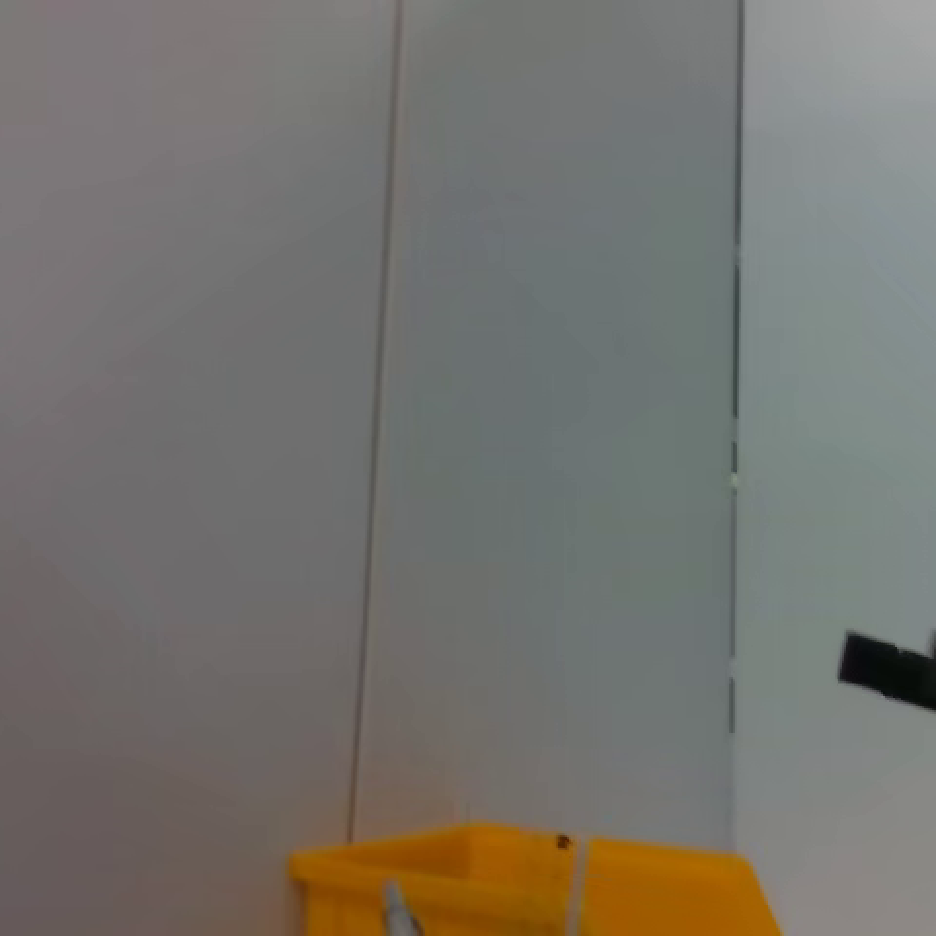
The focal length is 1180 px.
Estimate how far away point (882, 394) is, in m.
0.933
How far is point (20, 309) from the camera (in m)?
0.490
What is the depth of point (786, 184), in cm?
100.1
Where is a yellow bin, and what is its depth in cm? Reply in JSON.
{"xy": [515, 862], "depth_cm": 66.7}
